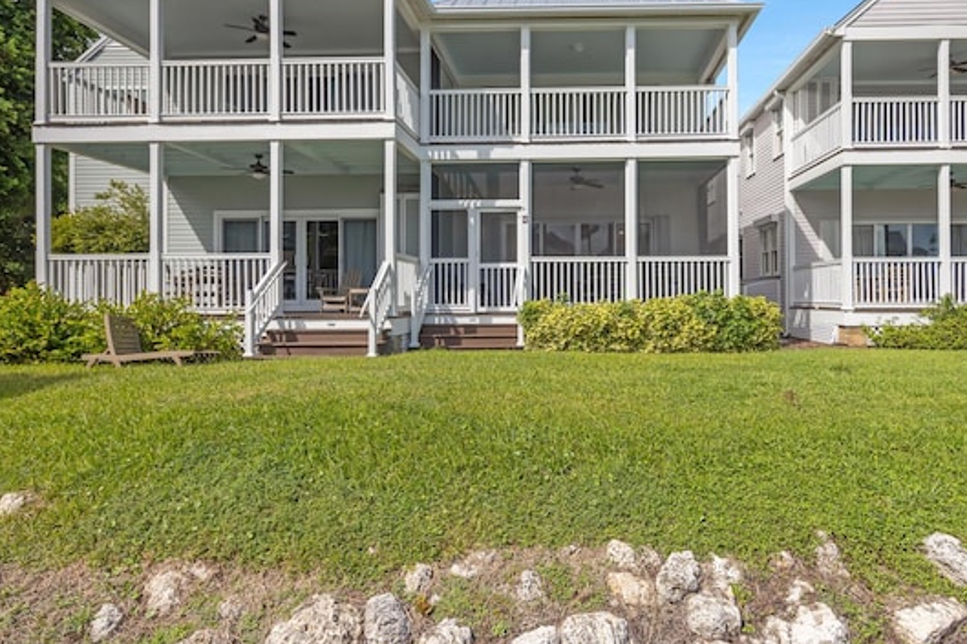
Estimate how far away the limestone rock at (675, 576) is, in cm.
407.0
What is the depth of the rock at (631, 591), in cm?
402.7
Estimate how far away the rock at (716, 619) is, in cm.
387.5
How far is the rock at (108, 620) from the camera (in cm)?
377.1
